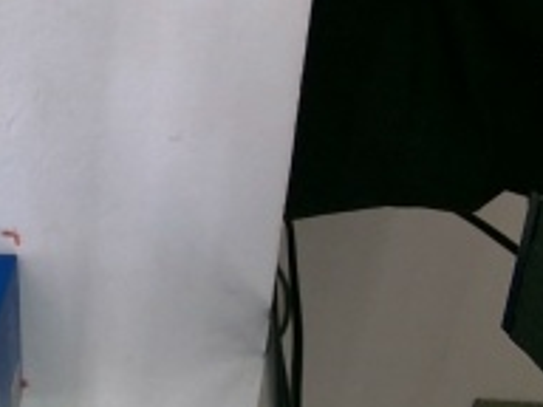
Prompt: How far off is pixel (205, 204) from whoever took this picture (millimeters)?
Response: I'd say 320 millimeters.

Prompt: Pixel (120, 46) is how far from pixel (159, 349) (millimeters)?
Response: 170 millimeters or so.

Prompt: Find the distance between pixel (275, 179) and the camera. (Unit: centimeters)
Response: Pixel (275, 179) sits about 32 centimeters away.

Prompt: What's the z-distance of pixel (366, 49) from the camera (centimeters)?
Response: I'd estimate 39 centimeters.

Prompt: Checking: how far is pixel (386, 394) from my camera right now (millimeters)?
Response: It's about 1102 millimeters away.

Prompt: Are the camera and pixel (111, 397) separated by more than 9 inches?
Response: Yep.

